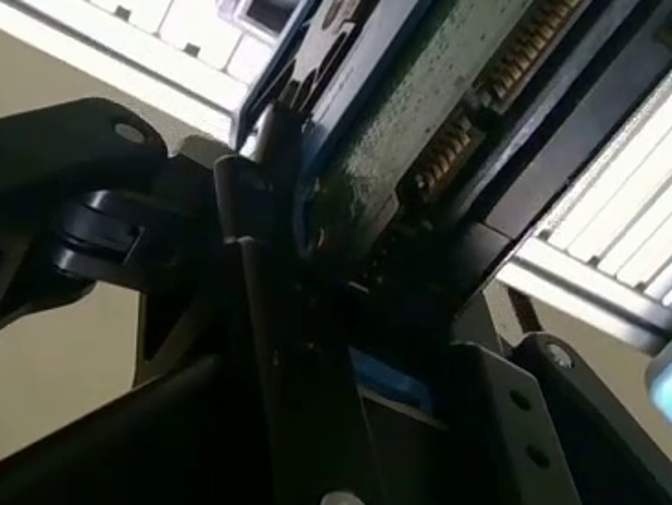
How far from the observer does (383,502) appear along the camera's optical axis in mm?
74

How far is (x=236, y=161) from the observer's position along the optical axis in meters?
0.125

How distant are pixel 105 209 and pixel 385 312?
44 mm

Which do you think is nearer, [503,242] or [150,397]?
[150,397]

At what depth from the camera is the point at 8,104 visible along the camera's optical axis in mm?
1247

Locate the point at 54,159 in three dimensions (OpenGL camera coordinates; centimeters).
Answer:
(-3.8, 1.3, -9.7)

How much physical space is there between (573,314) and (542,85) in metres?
0.427

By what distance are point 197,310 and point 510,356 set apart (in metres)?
0.053

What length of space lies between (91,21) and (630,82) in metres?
0.339

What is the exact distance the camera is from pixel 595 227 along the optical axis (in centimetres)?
45.0

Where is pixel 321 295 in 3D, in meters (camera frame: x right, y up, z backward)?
(-0.002, -0.006, -0.100)

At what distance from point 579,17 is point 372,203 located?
0.039 meters

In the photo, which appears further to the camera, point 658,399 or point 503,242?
point 658,399

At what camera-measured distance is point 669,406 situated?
477 millimetres

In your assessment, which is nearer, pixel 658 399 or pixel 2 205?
pixel 2 205

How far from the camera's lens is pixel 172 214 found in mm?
110

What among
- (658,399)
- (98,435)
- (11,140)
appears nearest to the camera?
(98,435)

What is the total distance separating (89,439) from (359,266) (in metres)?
0.050

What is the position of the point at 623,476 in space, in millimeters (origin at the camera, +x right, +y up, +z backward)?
(40, -31, -106)

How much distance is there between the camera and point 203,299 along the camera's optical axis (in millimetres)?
103

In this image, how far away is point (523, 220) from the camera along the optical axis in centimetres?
10.7

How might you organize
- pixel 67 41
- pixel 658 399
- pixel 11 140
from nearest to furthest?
pixel 11 140
pixel 67 41
pixel 658 399

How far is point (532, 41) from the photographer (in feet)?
0.316
